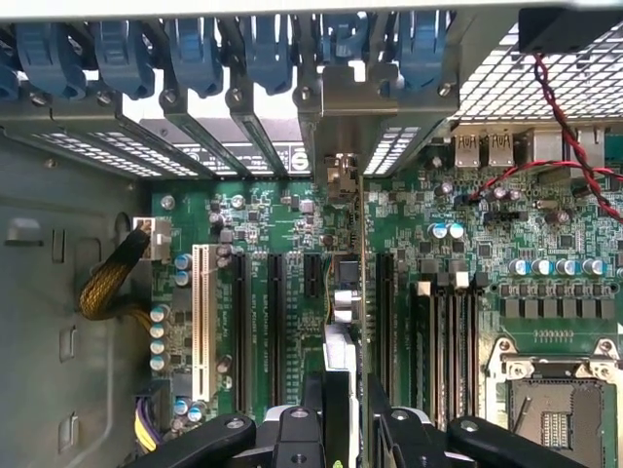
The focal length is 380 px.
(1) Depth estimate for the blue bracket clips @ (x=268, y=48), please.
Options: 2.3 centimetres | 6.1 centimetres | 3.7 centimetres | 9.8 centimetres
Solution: 9.8 centimetres
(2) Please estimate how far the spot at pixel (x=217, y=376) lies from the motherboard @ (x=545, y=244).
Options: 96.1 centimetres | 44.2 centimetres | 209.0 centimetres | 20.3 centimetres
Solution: 20.3 centimetres
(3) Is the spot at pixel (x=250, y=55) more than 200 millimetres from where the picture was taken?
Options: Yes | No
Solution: No
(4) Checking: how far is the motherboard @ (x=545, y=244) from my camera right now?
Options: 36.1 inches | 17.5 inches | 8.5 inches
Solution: 8.5 inches
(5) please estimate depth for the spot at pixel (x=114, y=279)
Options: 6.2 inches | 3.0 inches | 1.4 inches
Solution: 6.2 inches
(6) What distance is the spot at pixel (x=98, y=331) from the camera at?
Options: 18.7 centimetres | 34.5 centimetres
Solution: 18.7 centimetres
